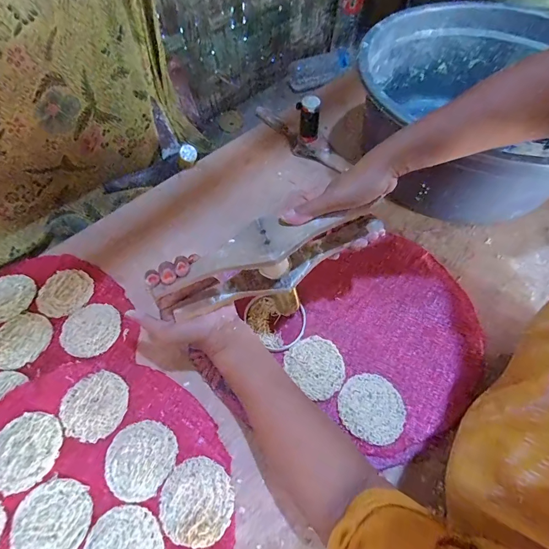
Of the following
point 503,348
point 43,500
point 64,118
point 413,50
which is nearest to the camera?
point 43,500

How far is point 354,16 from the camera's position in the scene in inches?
34.23

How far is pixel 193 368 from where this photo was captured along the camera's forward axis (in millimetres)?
452

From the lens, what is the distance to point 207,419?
419 millimetres

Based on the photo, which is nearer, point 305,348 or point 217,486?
point 217,486

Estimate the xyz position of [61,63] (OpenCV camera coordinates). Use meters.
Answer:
(-0.302, -0.300, 0.449)

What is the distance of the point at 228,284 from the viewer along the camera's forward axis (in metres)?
0.40

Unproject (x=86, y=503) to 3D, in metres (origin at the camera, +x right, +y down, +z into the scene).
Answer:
(-0.211, 0.255, 0.373)

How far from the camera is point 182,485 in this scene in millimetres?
378

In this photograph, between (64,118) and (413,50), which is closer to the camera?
(64,118)

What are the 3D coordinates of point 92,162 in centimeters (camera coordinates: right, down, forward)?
(-33.3, -20.7, 58.8)

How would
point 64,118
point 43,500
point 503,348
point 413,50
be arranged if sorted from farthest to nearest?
point 413,50
point 64,118
point 503,348
point 43,500

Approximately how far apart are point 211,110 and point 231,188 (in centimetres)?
31.8

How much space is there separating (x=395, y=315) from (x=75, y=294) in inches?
19.14

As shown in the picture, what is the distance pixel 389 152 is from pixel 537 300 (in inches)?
13.73

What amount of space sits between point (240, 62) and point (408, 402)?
817 millimetres

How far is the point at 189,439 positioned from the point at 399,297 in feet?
1.15

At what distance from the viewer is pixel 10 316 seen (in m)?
0.48

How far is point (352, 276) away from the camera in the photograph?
0.52 metres

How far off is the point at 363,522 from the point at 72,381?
1.228ft

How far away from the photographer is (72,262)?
1.758 ft

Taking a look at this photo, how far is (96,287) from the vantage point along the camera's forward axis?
1.673ft
